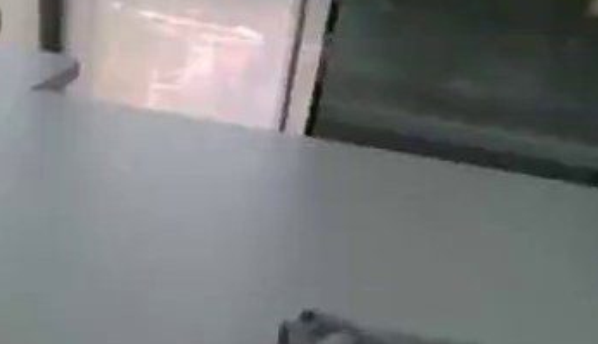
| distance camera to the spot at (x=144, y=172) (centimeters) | 44 |
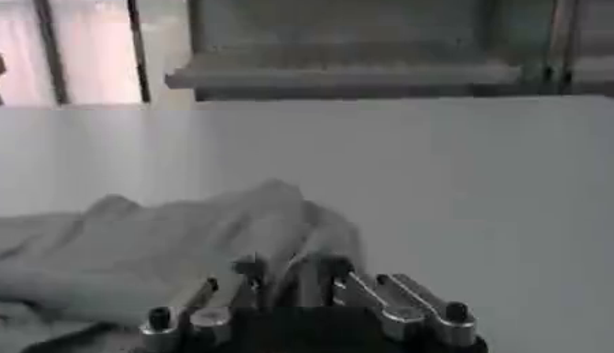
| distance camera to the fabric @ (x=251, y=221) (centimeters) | 30 |
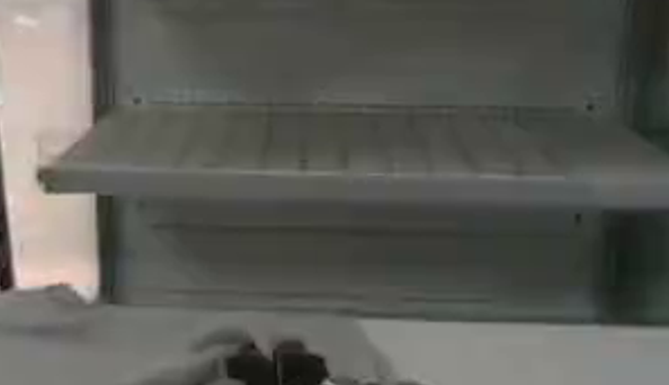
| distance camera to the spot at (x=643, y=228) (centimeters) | 130 |
